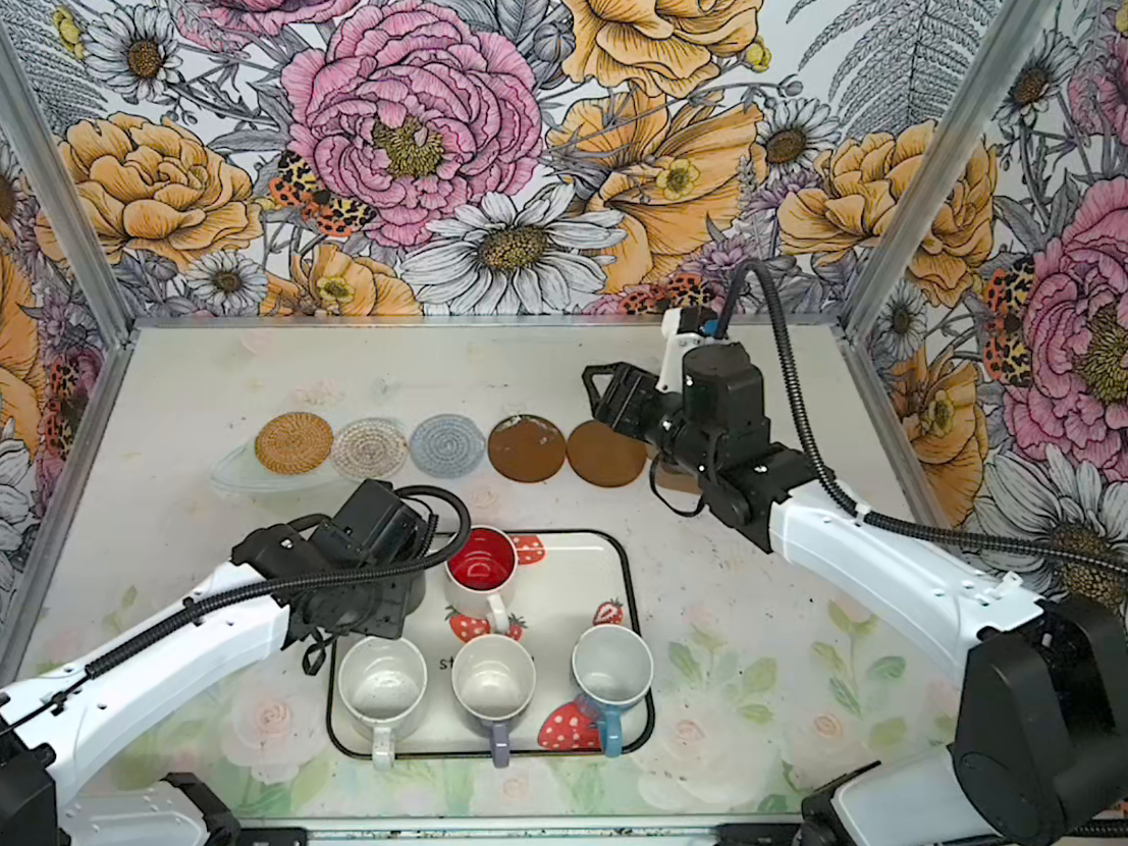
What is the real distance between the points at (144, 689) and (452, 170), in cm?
80.6
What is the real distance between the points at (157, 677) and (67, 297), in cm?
83.4
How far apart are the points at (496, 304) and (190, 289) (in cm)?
49.7
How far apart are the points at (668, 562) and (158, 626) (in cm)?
66.2
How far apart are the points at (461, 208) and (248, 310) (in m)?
0.41
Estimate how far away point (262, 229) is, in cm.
116.0
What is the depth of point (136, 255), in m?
1.19
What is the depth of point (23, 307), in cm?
101.8
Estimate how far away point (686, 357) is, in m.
0.69
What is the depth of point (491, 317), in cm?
129.8
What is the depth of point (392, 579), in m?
0.75
